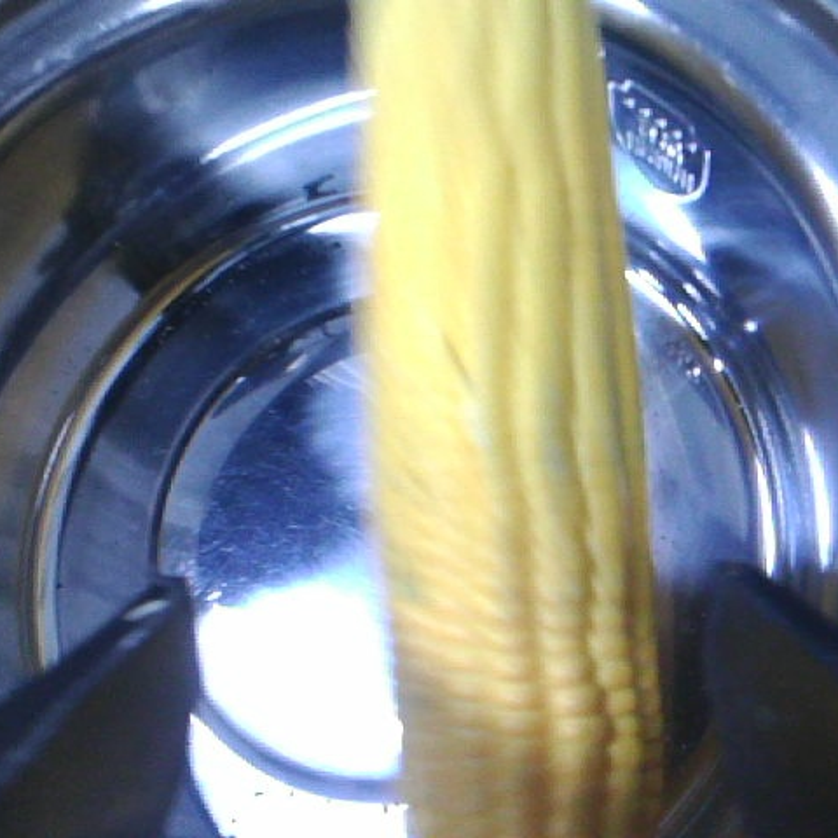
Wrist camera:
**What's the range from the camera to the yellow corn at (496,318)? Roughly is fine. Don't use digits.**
four inches

